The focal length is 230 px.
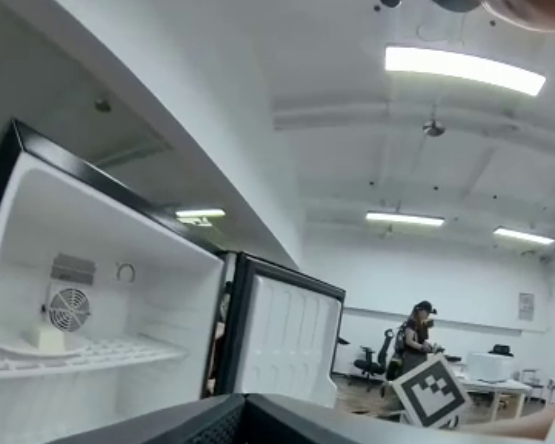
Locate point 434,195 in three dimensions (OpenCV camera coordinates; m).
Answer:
(2.669, -0.548, 3.777)

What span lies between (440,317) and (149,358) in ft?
17.04

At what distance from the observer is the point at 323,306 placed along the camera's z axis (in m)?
0.62

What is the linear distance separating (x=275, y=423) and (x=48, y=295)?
16.86 inches

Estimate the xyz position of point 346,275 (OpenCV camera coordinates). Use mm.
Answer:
(1433, 1055, 4635)

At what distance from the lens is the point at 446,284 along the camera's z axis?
411.4 cm

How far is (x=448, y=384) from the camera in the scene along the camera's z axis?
16.9 cm

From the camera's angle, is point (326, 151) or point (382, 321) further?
point (382, 321)

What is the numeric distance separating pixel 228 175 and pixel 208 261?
64.63 inches

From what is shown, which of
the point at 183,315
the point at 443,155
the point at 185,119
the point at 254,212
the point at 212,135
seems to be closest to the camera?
the point at 183,315

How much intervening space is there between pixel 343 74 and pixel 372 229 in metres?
3.31

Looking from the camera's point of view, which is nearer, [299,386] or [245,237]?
[299,386]

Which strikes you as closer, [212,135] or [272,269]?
[272,269]

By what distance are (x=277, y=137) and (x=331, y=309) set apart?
2891mm

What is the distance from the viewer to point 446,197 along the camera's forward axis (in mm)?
3724

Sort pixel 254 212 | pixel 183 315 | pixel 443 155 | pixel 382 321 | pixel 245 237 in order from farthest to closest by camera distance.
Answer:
pixel 245 237
pixel 382 321
pixel 443 155
pixel 254 212
pixel 183 315

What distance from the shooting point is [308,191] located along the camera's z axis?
14.495 ft

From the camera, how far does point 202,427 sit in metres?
0.06

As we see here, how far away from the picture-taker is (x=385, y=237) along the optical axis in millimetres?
4773

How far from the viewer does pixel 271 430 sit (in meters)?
0.07

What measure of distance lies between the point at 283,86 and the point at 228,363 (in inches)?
117.29

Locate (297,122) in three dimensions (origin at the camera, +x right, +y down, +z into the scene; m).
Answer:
(0.262, -1.257, 2.958)

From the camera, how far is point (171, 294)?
1.454 feet
